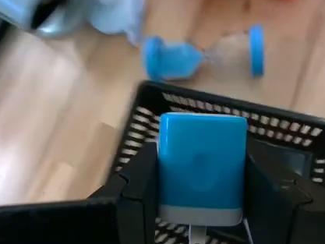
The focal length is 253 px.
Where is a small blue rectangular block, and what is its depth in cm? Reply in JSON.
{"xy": [201, 165], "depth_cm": 8.5}
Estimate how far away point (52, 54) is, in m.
0.296
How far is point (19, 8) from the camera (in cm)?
21.4
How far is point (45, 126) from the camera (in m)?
0.272
